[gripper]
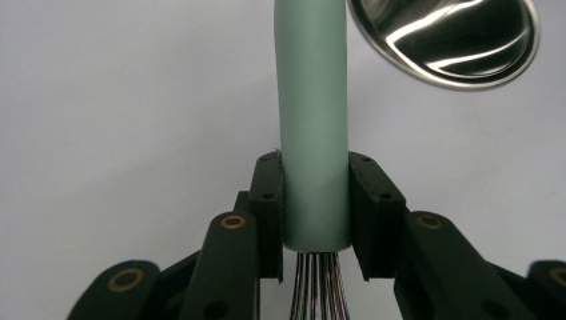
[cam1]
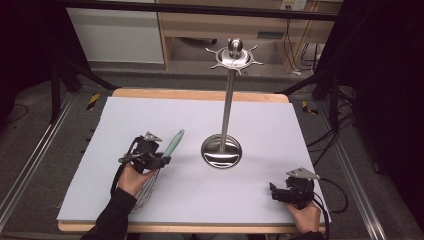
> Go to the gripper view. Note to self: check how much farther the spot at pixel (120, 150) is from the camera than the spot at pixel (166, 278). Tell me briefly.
The spot at pixel (120, 150) is farther by 9.3 cm.
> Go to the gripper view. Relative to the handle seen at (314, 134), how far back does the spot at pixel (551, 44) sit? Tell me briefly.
Around 13.0 cm, I think.
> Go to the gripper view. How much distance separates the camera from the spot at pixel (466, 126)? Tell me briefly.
About 18.6 cm.
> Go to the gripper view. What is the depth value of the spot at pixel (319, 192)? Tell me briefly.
About 8.9 cm from the camera.
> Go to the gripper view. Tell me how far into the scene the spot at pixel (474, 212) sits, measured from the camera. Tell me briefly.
The camera is 16.8 cm from the spot at pixel (474, 212).
